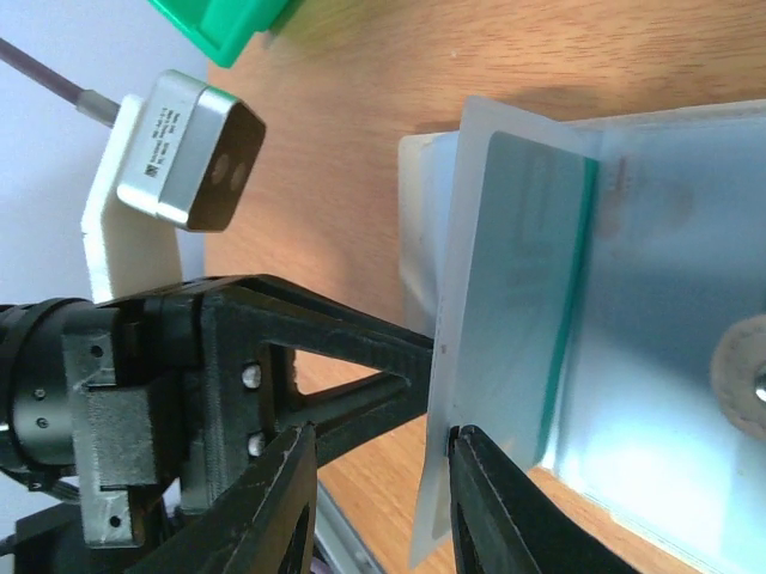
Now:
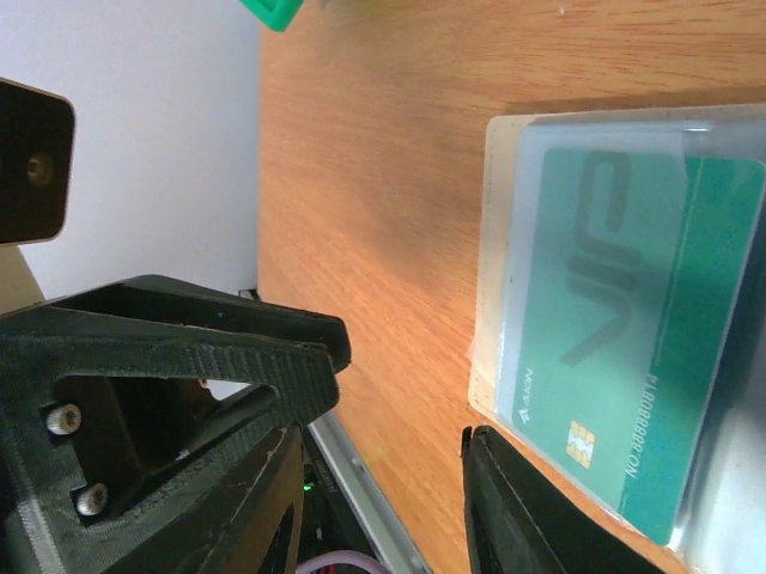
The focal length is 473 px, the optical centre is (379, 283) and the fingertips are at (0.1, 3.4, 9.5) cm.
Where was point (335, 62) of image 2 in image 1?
[278, 97]
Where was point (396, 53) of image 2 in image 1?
[330, 88]
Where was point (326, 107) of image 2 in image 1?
[270, 136]
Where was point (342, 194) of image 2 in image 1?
[285, 213]
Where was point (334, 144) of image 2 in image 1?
[278, 169]
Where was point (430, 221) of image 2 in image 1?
[361, 230]
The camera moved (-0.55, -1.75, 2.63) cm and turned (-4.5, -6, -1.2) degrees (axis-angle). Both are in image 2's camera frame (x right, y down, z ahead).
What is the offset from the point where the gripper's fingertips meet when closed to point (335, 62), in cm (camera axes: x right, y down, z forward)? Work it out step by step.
Match in image 1: (278, 97)
Lens distortion: small
Corrected for the turn = (278, 97) rotated by (4.5, 6, 1.2) degrees = (331, 55)
Shift in y = 55 - 62 = -7 px, too small to triangulate
Depth: about 27.4 cm
Right of the camera = (x - centre x) * depth / focal length = (335 - 379) * 27.4 / 473 = -2.5 cm
Down from the camera = (y - centre y) * depth / focal length = (62 - 283) * 27.4 / 473 = -12.8 cm
Offset = (right, down, depth) - fingertips = (-2.5, -12.8, 27.4) - (0.1, 3.4, 9.5) = (-2.6, -16.2, 17.9) cm
Would the fingertips close on that exact spot? no
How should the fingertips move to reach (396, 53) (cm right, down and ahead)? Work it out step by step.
Match in image 1: (330, 88)
Lens distortion: small
Corrected for the turn = (330, 88) rotated by (4.5, 6, 1.2) degrees = (383, 44)
Shift in x = 383 - 396 = -13 px
Pixels from centre = 383 - 379 = 4 px
Depth = (focal length * move right - pixels from centre * move ahead) / shift = (473 * (-0.55) - 4 * 2.63) / (-13) = (-260.15 - 10.52) / (-13) = -270.67 / (-13) = 20.8 cm
Right of the camera = (x - centre x) * depth / focal length = (396 - 379) * 20.8 / 473 = 0.7 cm
Down from the camera = (y - centre y) * depth / focal length = (53 - 283) * 20.8 / 473 = -10.1 cm
Offset = (right, down, depth) - fingertips = (0.7, -10.1, 20.8) - (0.1, 3.4, 9.5) = (0.6, -13.5, 11.3) cm
Would the fingertips close on that exact spot? no
